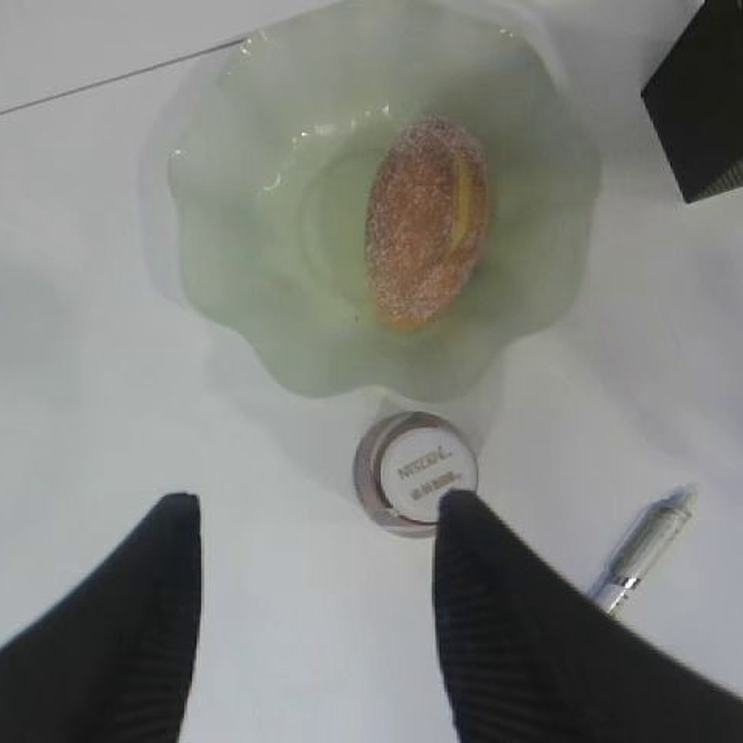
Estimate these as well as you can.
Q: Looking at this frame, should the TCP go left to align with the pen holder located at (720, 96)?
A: no
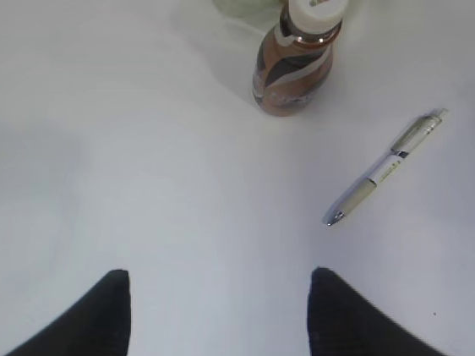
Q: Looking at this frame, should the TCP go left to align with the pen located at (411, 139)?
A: no
